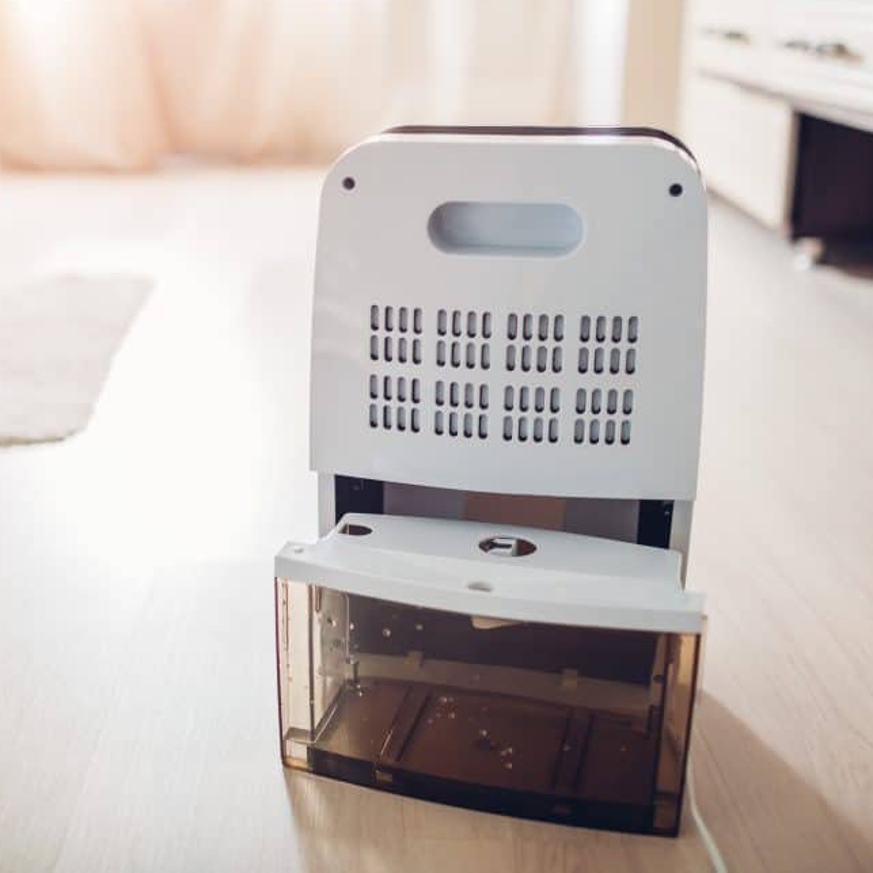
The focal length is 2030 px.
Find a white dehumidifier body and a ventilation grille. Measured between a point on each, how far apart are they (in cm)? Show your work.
White dehumidifier body: at (504, 473), depth ≈ 115.1 cm
Ventilation grille: at (515, 394), depth ≈ 113.5 cm
Gap across the image ≈ 4.5 cm
Depth gap = 115.1 - 113.5 = 1.6 cm
Straight-line distance = √(gap across the image² + depth gap²) = √(4.5² + 1.6²) = 4.8 cm
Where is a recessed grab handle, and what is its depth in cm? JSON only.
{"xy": [505, 228], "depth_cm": 114.2}
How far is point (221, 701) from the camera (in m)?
1.244
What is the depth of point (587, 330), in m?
1.120
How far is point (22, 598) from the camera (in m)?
1.397
